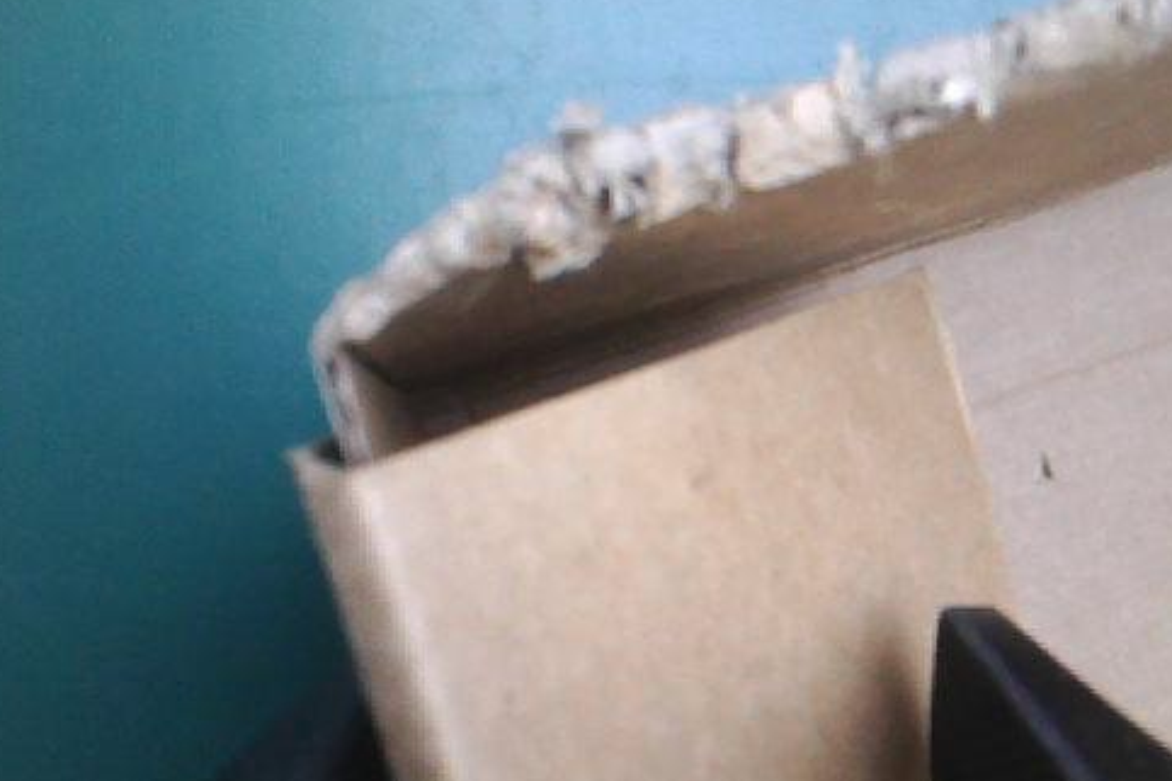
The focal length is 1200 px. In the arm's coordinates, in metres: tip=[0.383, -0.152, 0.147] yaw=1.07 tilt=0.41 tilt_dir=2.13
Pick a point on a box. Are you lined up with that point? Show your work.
Box: pixel (1051, 316)
Spot straight below the gripper: (688, 704)
Error right in the image: about 0.069 m
Error up in the image: about 0.041 m
Image right, in the arm's axes = (cos(yaw), sin(yaw)) = (cos(1.07), sin(1.07)) = (0.480, 0.877)
Image up, in the arm's axes = (-sin(yaw), cos(yaw)) = (-0.877, 0.480)
Move = error right * image right + error up * image up = 0.069 * (0.480, 0.877) + 0.041 * (-0.877, 0.480) = (-0.003, 0.080) m
New position = tip + move = (0.383, -0.152) + (-0.003, 0.080) = (0.380, -0.072) m
Length of the move = sqrt((-0.003)^2 + 0.080^2) = 0.080 m
Lined up (within 0.02 m)? 0.080 >= 0.02, so no
